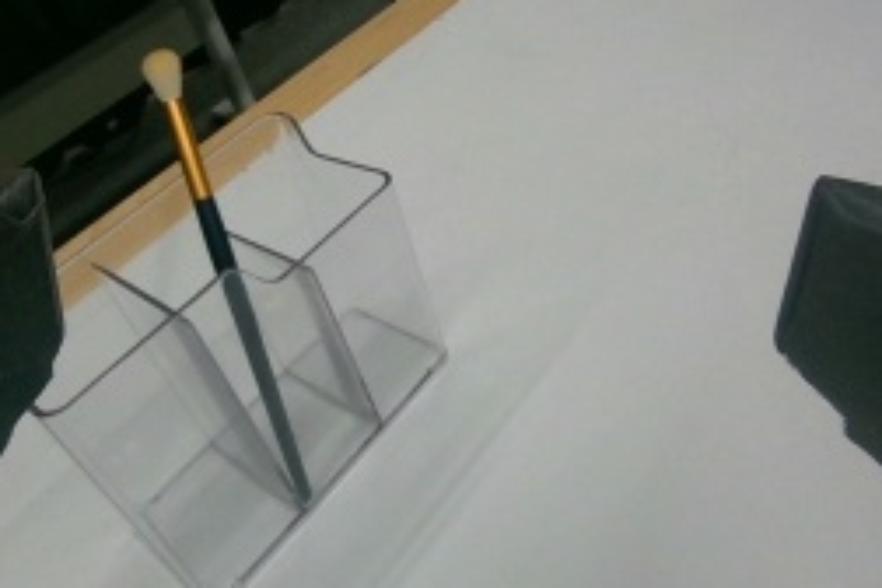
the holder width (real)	0.121 m
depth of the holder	0.204 m
